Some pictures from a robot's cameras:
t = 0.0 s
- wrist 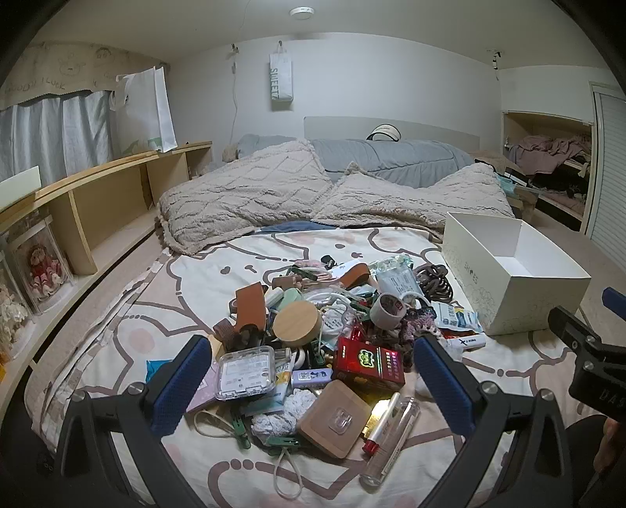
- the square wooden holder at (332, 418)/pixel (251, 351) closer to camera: the square wooden holder at (332, 418)
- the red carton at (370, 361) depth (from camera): 26.1 centimetres
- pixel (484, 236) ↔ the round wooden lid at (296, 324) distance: 54.4 centimetres
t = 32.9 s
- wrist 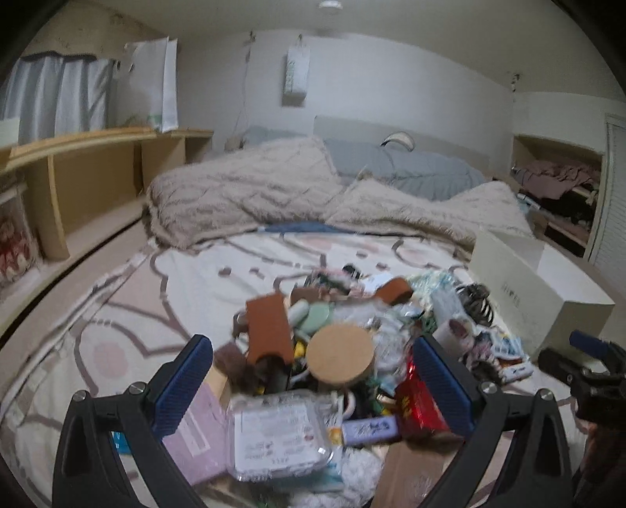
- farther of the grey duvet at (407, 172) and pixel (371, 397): the grey duvet at (407, 172)
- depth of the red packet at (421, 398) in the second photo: 16.5 centimetres
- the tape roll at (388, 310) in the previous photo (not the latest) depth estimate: 31.6 centimetres
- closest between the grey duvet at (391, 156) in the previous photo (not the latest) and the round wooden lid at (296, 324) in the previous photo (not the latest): the round wooden lid
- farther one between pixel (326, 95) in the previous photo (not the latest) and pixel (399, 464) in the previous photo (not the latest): pixel (326, 95) in the previous photo (not the latest)
